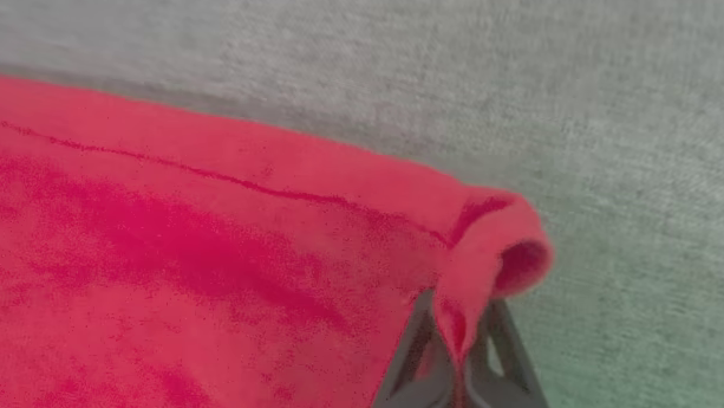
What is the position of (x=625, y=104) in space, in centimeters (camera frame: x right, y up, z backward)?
(5.7, 2.2, -12.1)

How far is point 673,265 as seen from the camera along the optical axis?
11.3 centimetres

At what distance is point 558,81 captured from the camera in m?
0.12

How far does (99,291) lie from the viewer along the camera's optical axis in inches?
5.06

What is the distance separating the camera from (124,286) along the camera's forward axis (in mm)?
128

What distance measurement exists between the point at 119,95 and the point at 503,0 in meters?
0.09

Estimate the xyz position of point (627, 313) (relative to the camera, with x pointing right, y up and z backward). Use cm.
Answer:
(5.4, -2.3, -11.3)

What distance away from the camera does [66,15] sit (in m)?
0.14

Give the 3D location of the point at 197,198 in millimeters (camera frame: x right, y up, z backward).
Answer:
(-32, 1, -123)

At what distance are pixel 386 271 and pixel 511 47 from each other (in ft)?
0.19

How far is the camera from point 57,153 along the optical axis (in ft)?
0.43

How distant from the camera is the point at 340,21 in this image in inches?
5.29

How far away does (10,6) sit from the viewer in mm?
148

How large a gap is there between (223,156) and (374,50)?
0.132 feet

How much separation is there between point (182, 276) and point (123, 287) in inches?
0.52

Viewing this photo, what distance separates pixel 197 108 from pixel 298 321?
53mm

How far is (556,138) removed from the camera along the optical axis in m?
0.12

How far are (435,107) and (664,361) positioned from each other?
0.233 feet
